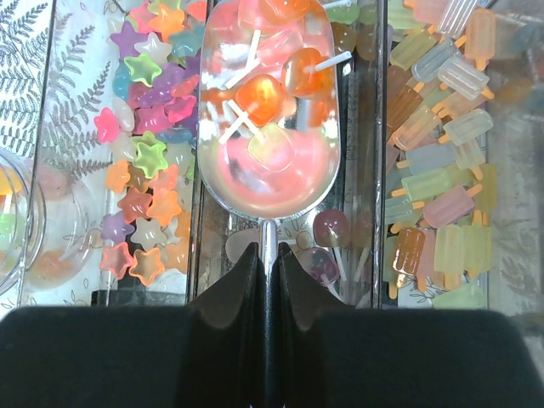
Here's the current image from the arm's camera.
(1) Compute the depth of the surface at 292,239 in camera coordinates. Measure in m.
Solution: It's about 0.20 m away.
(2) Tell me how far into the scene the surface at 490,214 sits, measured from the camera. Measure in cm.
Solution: Maybe 19 cm.
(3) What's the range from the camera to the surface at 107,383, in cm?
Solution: 3 cm or so.
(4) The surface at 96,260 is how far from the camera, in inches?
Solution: 8 in from the camera.
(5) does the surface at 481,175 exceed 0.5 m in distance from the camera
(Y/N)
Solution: N
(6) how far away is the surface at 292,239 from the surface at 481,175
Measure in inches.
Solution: The distance is about 5 in.
